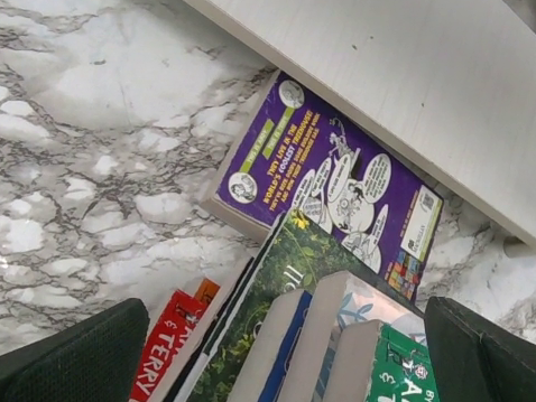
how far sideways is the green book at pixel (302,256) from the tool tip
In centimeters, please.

0.5 cm right

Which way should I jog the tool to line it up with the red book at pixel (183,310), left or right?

Left

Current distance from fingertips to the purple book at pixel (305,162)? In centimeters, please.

About 24.8 cm

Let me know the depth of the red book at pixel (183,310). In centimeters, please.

About 28.6 cm

